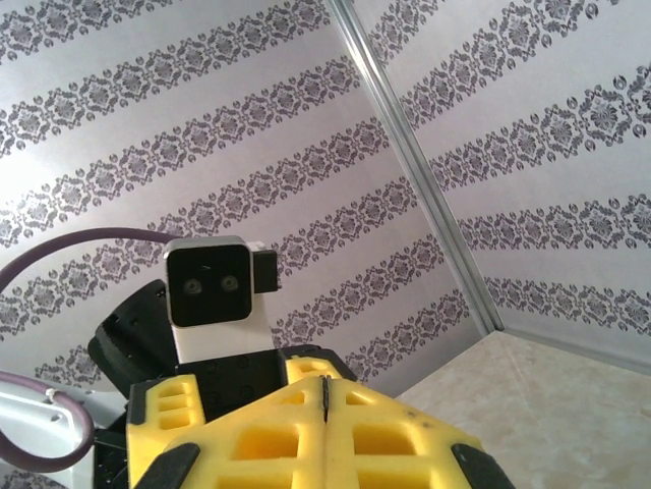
The surface at 148,401 further away than the surface at 445,273? No.
Which one's nearer, the surface at 598,113 or the surface at 532,219? The surface at 598,113.
Not the pixel distance, the real one: how far is the surface at 600,290 from the surface at 532,219? About 141 millimetres.
What is the range offset of the surface at 402,146 behind the surface at 567,262? About 212 millimetres.
Compute the depth of the surface at 600,290 in camera coordinates. About 577 millimetres.
Give me the direct distance from the surface at 598,113 to the surface at 567,262. About 239 millimetres.
How far off is the surface at 402,146 from the surface at 445,273? About 284 millimetres.
